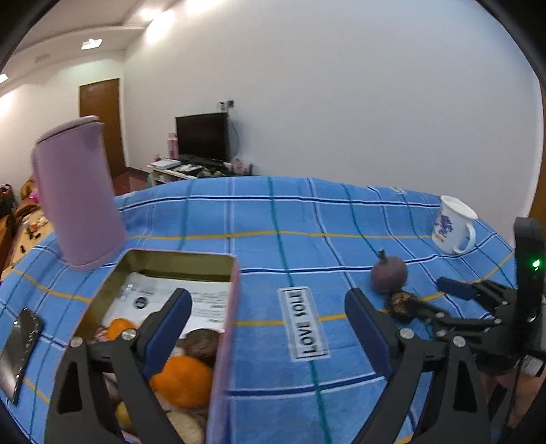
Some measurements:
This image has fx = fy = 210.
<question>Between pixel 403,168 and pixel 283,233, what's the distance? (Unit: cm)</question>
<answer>approx 116.4 centimeters</answer>
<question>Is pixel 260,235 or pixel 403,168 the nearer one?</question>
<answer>Pixel 260,235, I think.</answer>
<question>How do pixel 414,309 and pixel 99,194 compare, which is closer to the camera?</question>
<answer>Pixel 414,309, by the look of it.</answer>
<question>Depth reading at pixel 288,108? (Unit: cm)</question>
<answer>It's about 131.7 centimeters away.</answer>
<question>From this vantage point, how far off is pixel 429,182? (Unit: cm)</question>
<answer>I'd estimate 97.3 centimeters.</answer>
